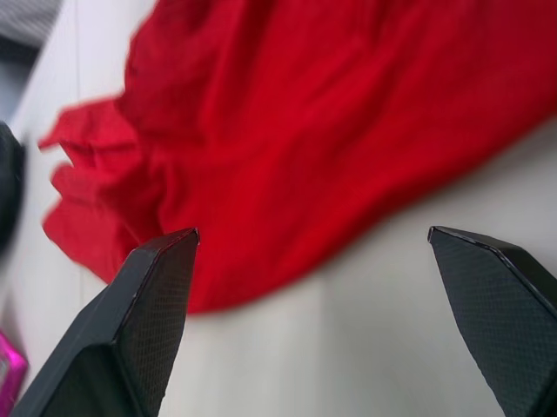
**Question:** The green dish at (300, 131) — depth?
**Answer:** I can't see the green dish here.

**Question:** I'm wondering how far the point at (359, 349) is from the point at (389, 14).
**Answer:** 12.0 cm

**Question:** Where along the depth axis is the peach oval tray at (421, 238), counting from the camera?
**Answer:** I can't spot any peach oval tray.

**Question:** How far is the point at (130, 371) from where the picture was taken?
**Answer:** 5.7 cm

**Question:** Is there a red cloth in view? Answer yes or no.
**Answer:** yes

